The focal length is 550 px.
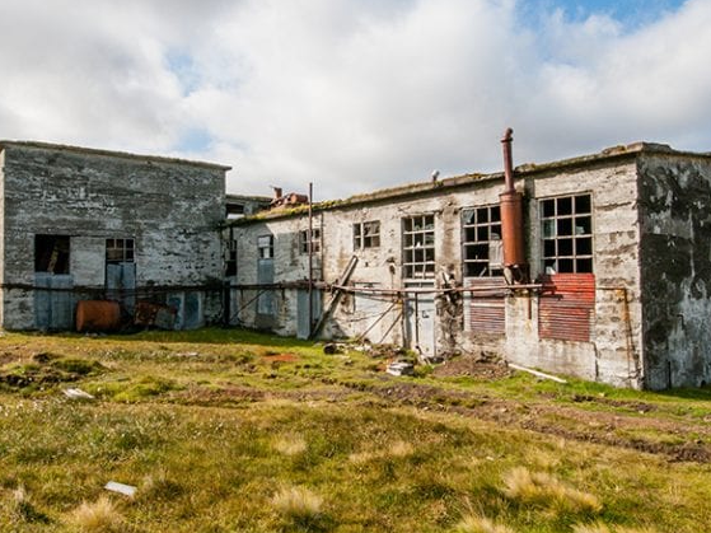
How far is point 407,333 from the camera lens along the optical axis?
19.0 m

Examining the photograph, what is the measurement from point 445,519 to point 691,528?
237 centimetres

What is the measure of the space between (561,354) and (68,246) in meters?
20.7

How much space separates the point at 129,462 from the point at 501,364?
11.7 metres

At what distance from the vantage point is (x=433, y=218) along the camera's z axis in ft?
60.5

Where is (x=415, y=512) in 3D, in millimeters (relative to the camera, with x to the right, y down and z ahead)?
(612, 2626, 6100)

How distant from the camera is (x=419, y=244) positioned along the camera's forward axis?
62.3 feet

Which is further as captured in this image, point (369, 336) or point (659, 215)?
point (369, 336)

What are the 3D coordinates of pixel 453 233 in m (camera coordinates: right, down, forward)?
(3.02, -1.06, 17.79)

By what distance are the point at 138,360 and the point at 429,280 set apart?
9.51 metres

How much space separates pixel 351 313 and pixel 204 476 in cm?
1469

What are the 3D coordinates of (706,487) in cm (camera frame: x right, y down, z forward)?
(426, 271, 733)

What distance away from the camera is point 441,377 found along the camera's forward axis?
15.8 metres

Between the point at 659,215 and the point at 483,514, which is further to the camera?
the point at 659,215

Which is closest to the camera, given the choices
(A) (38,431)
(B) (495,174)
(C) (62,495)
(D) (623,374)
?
(C) (62,495)

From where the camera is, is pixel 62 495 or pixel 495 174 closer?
pixel 62 495

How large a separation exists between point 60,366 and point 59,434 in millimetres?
6654

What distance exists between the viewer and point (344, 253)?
21.5 m

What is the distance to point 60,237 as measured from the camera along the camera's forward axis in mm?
23530

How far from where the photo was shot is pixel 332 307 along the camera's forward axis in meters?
21.7

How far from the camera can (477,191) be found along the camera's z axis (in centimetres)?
1719

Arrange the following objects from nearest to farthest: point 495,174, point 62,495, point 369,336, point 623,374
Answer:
1. point 62,495
2. point 623,374
3. point 495,174
4. point 369,336

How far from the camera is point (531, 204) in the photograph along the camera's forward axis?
15836mm
